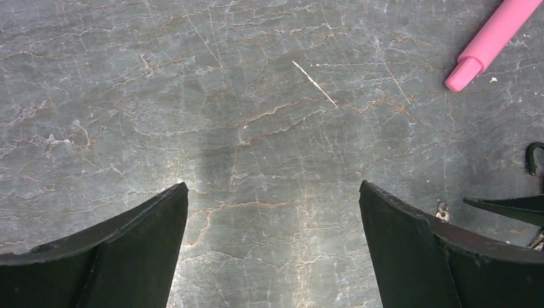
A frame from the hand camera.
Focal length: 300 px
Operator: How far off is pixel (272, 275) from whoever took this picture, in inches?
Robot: 12.2in.
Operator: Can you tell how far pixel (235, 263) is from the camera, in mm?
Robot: 305mm.
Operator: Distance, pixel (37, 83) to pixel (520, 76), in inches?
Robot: 21.1in.
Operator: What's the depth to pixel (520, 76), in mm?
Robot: 368mm.
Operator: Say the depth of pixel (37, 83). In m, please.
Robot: 0.277m.
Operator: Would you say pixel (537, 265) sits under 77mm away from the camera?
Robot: Yes.
